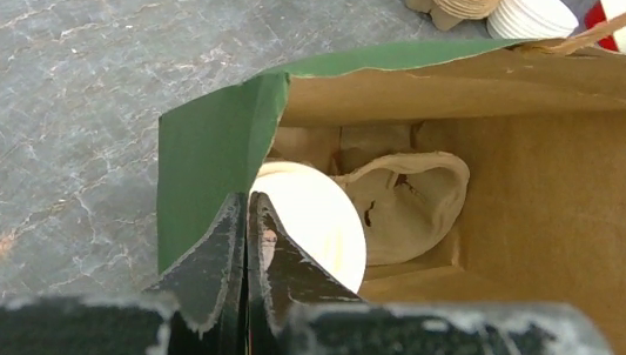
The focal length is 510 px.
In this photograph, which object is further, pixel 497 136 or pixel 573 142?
pixel 497 136

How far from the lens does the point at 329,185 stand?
25.3 centimetres

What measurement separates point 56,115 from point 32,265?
0.130 metres

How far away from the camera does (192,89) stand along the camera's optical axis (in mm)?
454

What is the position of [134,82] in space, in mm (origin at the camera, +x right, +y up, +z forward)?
(-161, 85, 439)

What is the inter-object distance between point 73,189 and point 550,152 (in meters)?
0.324

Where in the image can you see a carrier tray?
[406,194]

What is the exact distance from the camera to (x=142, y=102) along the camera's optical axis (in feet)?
1.416

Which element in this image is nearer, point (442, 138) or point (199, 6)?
point (442, 138)

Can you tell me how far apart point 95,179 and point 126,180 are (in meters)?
0.024

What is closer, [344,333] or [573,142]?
[344,333]

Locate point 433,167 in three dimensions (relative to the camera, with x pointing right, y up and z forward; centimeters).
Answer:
(7.4, 0.7, 32.6)

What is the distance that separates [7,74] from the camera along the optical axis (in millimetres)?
405

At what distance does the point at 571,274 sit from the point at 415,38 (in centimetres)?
36.0

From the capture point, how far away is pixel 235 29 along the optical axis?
0.506 meters

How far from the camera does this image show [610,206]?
0.263 meters

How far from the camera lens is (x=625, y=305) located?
0.258 m

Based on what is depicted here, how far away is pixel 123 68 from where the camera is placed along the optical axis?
44.3 centimetres
